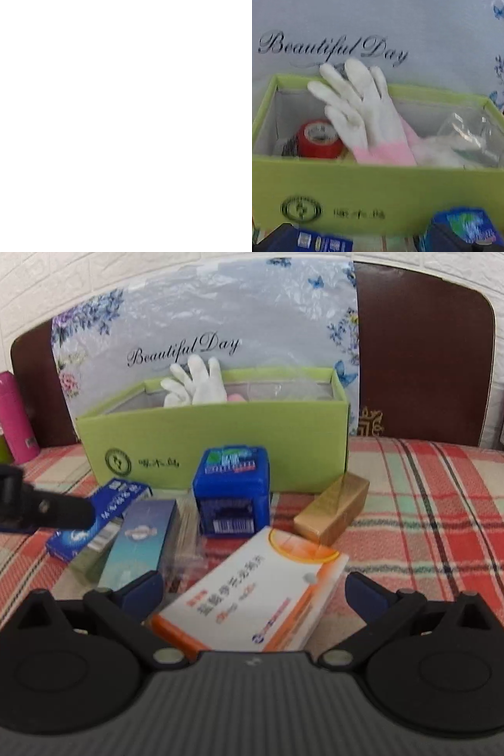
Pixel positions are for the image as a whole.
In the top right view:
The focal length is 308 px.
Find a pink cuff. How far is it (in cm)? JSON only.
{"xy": [388, 154], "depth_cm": 29.4}
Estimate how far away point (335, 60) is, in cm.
34.0
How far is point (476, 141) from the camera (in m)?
0.346
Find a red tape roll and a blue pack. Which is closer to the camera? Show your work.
Red tape roll: pixel (321, 138), depth ~ 30.2 cm
Blue pack: pixel (465, 229), depth ~ 23.5 cm
Compare the depths: 23.5 < 30.2
Answer: blue pack
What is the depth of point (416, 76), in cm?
36.0
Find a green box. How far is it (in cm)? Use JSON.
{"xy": [390, 187], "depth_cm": 24.6}
